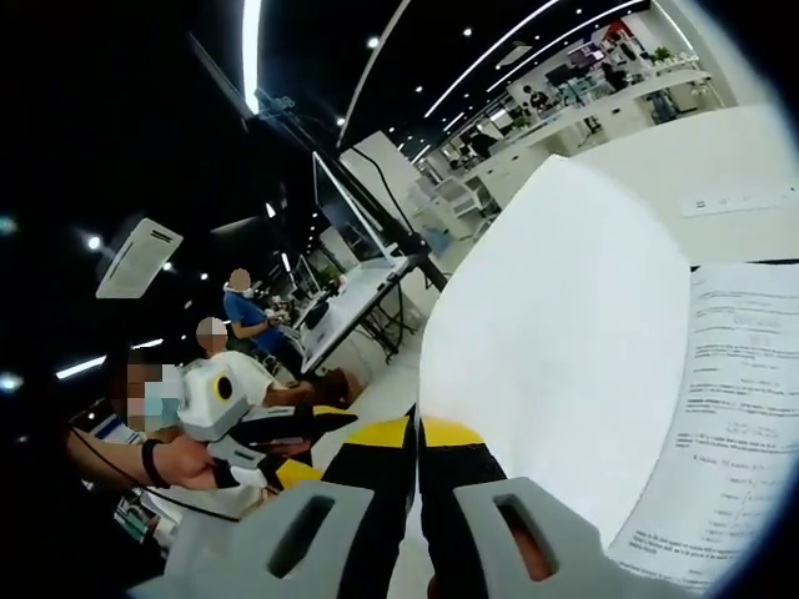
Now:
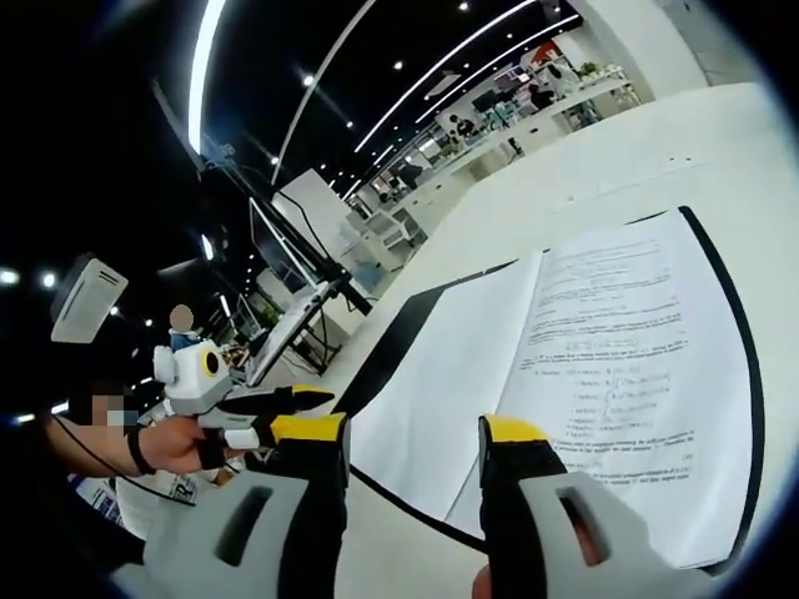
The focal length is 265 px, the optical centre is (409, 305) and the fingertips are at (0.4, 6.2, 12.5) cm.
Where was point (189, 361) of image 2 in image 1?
[199, 388]
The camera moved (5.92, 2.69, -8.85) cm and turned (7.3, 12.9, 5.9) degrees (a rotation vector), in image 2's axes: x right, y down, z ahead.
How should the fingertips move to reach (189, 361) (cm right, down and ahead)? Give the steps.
In image 1: (199, 388)
Lens distortion: significant, but it mostly cancels in the depth
Without the rotation = (199, 388) rotated by (-7.3, -12.9, -5.9) degrees = (74, 487)
Parallax in y = 487 - 361 = 126 px
Pixels from centre = 487 - 305 = 182 px
Depth = (focal length · move down - pixels from centre · move ahead) / parallax = (265 · 2.69 - 182 · (-8.85)) / 126 = (712.85 - (-1610.7)) / 126 = 2323.55 / 126 = 18.4 cm
Right of the camera ≈ -21.2 cm
Down from the camera ≈ 5.4 cm
Offset = (right, down, depth) - fingertips = (-21.2, 5.4, 18.4) - (0.4, 6.2, 12.5) = (-21.6, -0.8, 5.9) cm
Between the fingers? no
